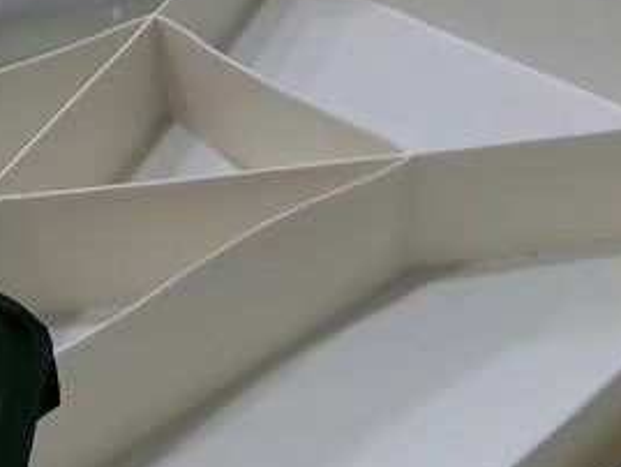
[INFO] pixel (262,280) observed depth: 19.9 centimetres.
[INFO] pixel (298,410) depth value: 18.8 centimetres.
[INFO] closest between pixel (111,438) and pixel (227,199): Pixel (111,438).
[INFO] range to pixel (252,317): 19.7 centimetres.
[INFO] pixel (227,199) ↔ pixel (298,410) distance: 5.4 centimetres.
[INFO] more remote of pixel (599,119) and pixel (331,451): Pixel (599,119).
